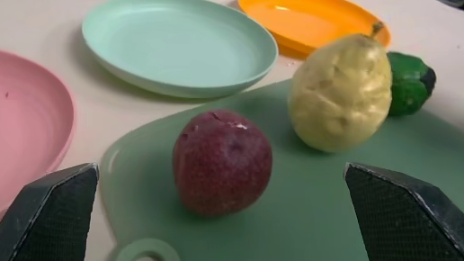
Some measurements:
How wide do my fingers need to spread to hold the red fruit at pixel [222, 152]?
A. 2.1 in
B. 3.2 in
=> A. 2.1 in
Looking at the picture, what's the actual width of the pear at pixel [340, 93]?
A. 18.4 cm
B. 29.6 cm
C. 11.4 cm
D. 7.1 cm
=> D. 7.1 cm
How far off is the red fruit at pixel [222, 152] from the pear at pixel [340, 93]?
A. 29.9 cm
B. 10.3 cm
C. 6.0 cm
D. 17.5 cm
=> B. 10.3 cm
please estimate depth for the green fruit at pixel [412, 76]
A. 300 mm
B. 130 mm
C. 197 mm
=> A. 300 mm
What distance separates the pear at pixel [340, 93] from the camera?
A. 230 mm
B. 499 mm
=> A. 230 mm
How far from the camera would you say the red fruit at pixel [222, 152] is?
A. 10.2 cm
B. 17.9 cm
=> B. 17.9 cm
